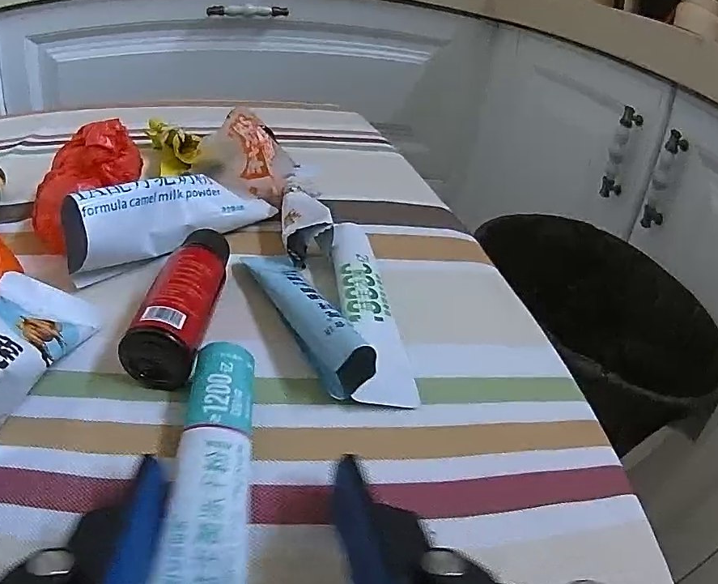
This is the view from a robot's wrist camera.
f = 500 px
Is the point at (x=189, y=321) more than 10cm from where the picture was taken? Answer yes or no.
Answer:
yes
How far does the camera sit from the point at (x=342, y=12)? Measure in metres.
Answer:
Roughly 0.690m from the viewpoint.
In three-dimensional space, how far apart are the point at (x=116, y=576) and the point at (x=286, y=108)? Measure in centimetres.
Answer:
44.3cm or so.
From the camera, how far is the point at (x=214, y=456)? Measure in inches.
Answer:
The depth is 4.4in.
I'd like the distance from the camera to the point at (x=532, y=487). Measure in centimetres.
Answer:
13.6cm, roughly.
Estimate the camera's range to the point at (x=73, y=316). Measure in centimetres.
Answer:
The point at (x=73, y=316) sits about 15.0cm away.
